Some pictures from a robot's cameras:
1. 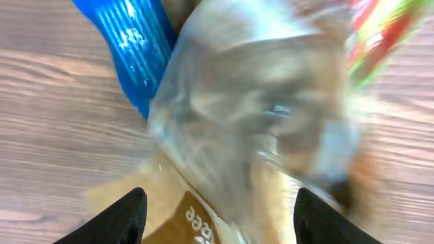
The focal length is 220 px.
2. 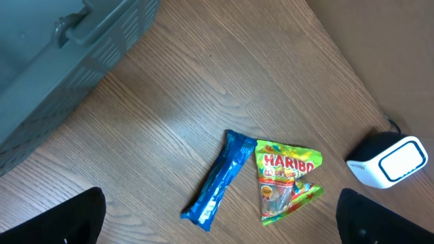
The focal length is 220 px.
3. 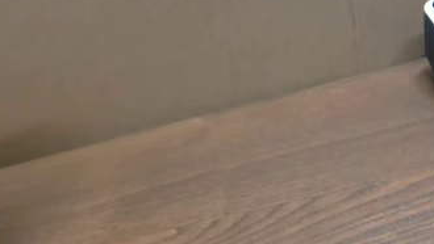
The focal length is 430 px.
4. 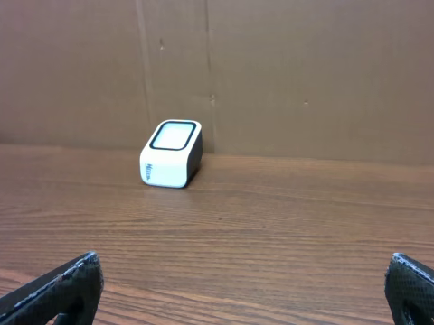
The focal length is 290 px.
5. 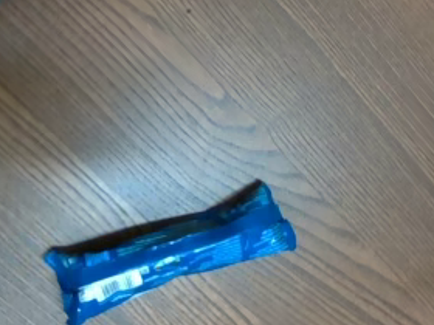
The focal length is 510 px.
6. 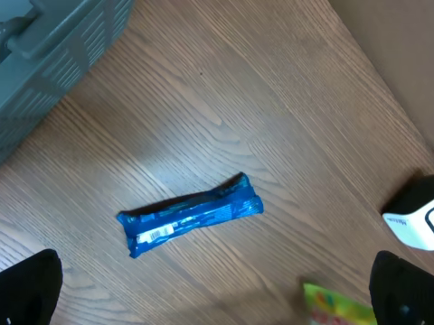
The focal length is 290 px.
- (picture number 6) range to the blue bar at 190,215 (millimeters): 388
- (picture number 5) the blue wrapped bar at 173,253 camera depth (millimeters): 388
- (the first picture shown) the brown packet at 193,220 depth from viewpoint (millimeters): 146
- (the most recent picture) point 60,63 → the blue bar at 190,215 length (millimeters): 239
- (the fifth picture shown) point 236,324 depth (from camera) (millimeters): 445
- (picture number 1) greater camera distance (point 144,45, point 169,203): point 169,203
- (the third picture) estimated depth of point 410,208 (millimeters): 345
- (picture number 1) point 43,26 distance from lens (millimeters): 151
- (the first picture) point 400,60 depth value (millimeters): 151
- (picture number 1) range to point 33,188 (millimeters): 209
